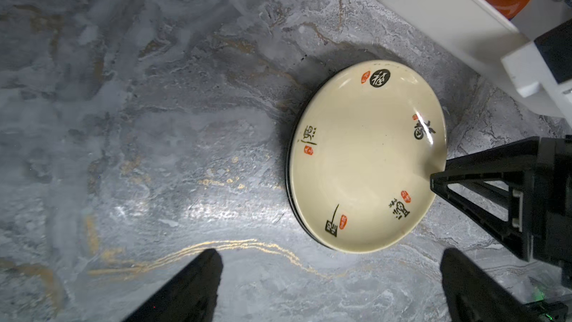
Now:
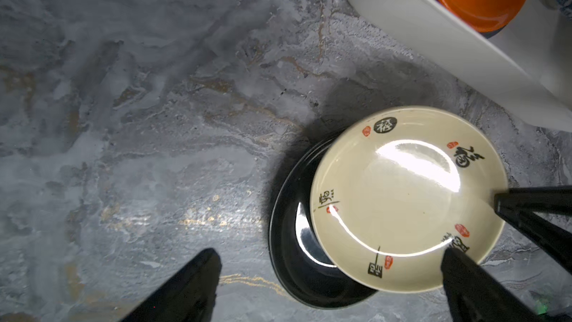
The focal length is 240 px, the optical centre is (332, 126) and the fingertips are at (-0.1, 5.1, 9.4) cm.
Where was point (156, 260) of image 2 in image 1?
[174, 219]
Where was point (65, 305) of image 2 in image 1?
[83, 259]
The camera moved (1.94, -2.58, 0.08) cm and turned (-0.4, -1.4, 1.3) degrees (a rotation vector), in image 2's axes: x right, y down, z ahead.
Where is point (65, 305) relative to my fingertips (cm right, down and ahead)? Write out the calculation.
In image 1: (83, 259)
Lens distortion: small
Corrected for the turn = (83, 259) rotated by (0.4, 1.4, -1.3) degrees = (99, 259)
Parallax in y = 259 − 305 = -46 px
Pixels from centre = 259 − 126 = 133 px
Depth = (focal length × move down − pixels from centre × move ahead) / parallax = (240 × (-2.58) − 133 × 0.08) / (-46) = (-619.2 − 10.64) / (-46) = -629.84 / (-46) = 13.7 cm
Right of the camera ≈ -15.2 cm
Down from the camera ≈ 9.6 cm
Offset = (right, down, depth) − fingertips = (-15.2, 9.6, 13.7) − (-0.1, 5.1, 9.4) = (-15.1, 4.5, 4.3) cm
Is that point where the fingertips would close? no
